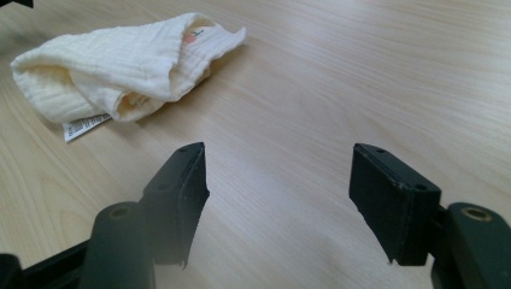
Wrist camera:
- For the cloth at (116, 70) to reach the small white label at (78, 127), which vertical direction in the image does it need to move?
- down
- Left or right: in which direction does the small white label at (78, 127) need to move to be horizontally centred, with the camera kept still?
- right
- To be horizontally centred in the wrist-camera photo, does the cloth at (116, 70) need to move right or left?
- right
